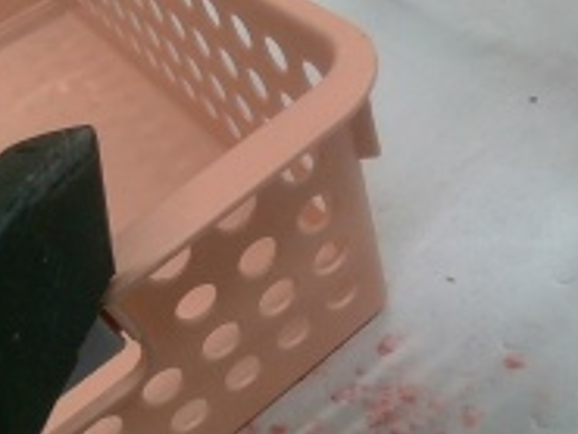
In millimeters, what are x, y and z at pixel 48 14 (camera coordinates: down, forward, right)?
(-100, 337, -118)

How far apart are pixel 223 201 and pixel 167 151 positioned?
145 millimetres

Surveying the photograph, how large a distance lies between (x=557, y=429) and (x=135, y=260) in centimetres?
10.6

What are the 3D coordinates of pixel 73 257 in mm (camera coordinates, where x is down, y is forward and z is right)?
(5, 92, -29)

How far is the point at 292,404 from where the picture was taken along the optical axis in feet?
0.561

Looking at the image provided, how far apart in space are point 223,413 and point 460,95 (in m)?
0.134

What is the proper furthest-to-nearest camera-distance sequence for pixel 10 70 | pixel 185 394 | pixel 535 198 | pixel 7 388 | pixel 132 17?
1. pixel 10 70
2. pixel 132 17
3. pixel 535 198
4. pixel 185 394
5. pixel 7 388

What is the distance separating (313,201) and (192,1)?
73mm

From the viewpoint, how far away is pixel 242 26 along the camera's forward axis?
161mm

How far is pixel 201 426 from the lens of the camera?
0.510 ft

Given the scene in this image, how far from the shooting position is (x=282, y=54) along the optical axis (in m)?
0.151

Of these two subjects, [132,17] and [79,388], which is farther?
[132,17]

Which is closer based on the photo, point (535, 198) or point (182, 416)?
point (182, 416)

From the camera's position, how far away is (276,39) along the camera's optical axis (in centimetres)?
14.6

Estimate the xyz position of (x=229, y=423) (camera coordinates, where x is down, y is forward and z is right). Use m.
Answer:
(0.049, 0.163, -0.014)

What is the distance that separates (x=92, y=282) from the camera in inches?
3.89

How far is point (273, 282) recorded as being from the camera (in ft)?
0.465

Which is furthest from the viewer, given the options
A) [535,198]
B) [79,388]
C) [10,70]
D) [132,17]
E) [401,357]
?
[10,70]

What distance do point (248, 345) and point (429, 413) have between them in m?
0.048

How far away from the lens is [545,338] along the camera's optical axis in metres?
0.165

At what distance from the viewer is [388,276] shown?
189 millimetres

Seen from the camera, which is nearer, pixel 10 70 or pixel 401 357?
pixel 401 357
